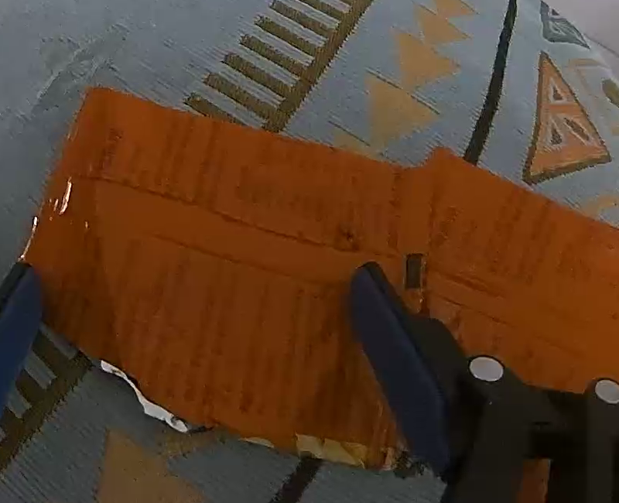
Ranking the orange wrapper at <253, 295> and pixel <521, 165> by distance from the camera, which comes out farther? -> pixel <521, 165>
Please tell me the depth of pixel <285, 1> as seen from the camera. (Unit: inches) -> 6.4
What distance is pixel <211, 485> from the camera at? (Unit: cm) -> 9.9
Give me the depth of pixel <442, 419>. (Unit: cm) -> 7.8
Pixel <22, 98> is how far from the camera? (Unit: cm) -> 12.1
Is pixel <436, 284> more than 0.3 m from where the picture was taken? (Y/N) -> N
